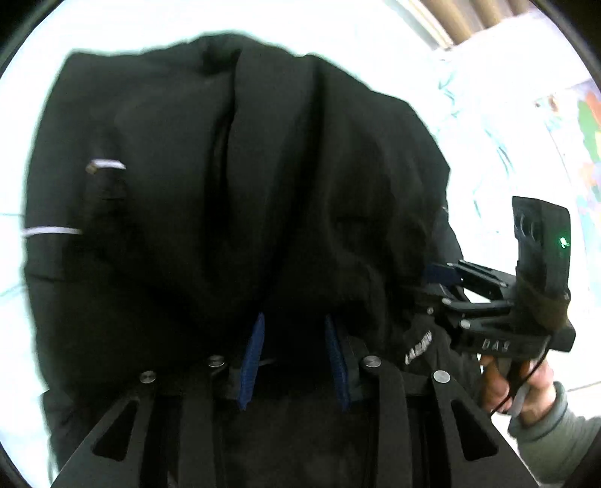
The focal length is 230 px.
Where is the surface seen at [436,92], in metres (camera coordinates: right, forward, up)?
(0.436, 0.485, 0.498)

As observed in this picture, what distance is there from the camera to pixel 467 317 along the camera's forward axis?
0.351 ft

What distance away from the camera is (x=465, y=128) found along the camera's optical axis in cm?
47.3

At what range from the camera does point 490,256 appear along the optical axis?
0.45 meters

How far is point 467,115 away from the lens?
489mm

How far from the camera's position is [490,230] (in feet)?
1.53

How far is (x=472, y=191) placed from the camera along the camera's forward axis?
1.537 ft

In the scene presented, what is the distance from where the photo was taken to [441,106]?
0.48 metres

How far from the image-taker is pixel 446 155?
0.44 m

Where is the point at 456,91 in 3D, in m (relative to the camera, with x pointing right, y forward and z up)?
(0.546, 0.493, 0.553)

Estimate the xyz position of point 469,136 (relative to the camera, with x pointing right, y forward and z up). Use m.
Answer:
(0.509, 0.469, 0.343)

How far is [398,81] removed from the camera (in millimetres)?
424
